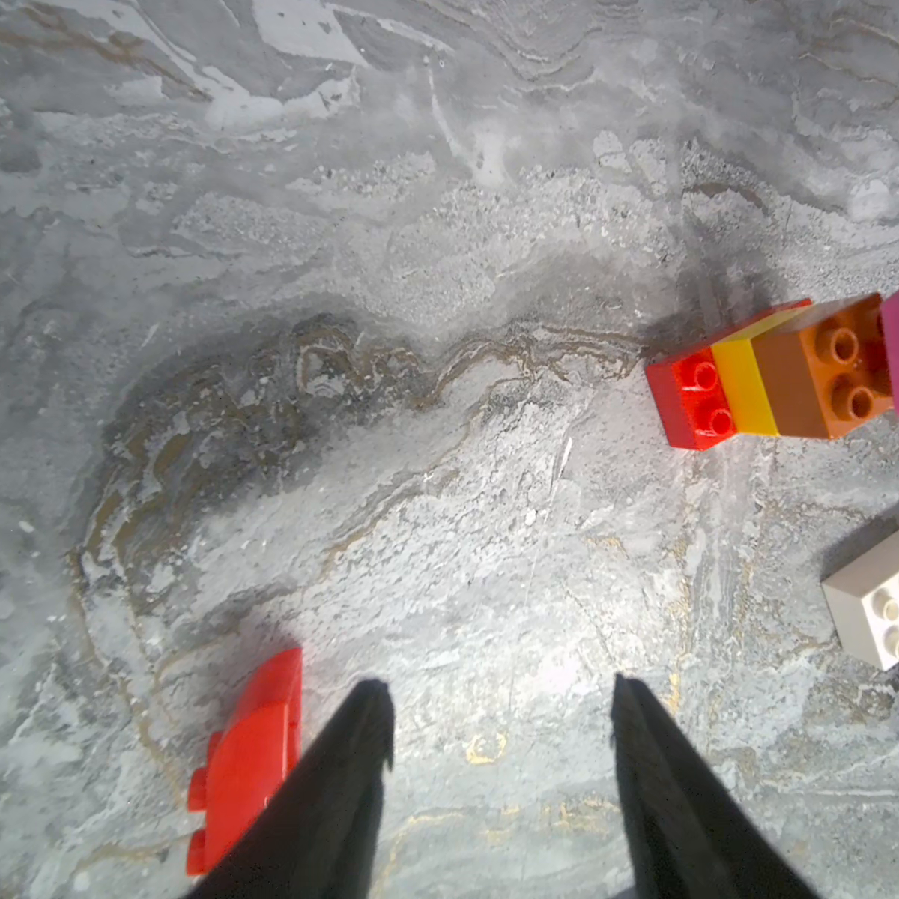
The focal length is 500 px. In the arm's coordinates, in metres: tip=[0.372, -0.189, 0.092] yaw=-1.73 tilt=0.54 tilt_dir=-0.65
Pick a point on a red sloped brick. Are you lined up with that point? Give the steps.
Red sloped brick: pixel (250, 754)
Going straight down, the gripper lands at: (441, 583)
Error right in the picture ~ -0.054 m
Error up in the picture ~ -0.028 m
Picture right, in the arm's axes = (cos(yaw), sin(yaw)) = (cos(-1.73), sin(-1.73)) = (-0.159, -0.987)
Picture up, in the arm's axes = (-sin(yaw), cos(yaw)) = (0.987, -0.159)
Move = error right * picture right + error up * picture up = -0.054 * (-0.159, -0.987) + (-0.028) * (0.987, -0.159) = (-0.019, 0.058) m
Target = tip + move = (0.372, -0.189) + (-0.019, 0.058) = (0.353, -0.131) m
Distance to move = sqrt((-0.019)**2 + 0.058**2) = 0.061 m
Lined up (within 0.02 m)? 0.061 >= 0.02, so no
